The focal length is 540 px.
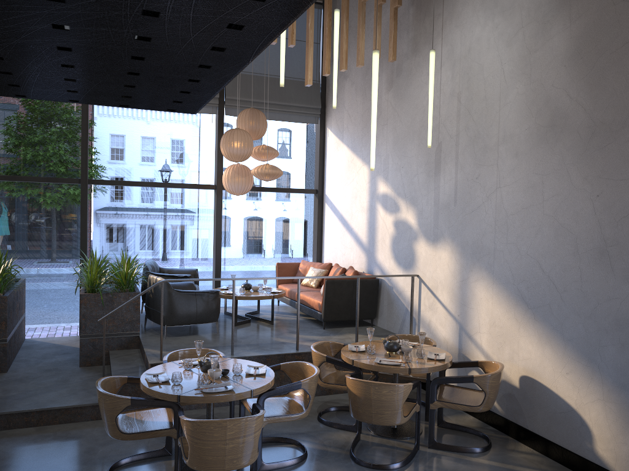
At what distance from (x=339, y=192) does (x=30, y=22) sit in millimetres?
8523

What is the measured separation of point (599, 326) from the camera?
4.40 meters

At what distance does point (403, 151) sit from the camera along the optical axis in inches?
284

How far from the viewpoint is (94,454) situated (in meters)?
4.68

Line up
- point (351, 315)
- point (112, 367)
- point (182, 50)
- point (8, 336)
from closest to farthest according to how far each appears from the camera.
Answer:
point (182, 50)
point (112, 367)
point (8, 336)
point (351, 315)

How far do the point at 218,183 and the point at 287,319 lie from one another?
2.59 metres

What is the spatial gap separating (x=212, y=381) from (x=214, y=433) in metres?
0.84

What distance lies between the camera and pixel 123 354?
6596mm

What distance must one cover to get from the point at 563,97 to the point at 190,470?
176 inches

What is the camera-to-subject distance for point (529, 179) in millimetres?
5126

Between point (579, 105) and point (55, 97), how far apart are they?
4.60 meters

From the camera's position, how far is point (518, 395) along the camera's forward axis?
5230 mm

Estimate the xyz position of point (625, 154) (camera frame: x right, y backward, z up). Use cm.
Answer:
(240, -420, 62)

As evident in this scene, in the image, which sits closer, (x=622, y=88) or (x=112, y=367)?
(x=622, y=88)

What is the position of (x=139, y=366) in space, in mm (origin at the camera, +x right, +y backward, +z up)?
(-1968, -6114, -1472)

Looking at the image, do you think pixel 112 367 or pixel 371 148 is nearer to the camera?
pixel 371 148

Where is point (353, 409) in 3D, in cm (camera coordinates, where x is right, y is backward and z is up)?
(33, -461, -148)

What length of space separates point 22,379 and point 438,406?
4.54m

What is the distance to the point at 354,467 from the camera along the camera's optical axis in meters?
4.56

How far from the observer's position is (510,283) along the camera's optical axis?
5340mm

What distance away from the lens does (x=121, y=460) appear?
4492 mm

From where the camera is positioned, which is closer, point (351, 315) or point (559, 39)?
point (559, 39)

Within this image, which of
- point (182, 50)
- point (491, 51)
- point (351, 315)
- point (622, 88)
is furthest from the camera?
point (351, 315)
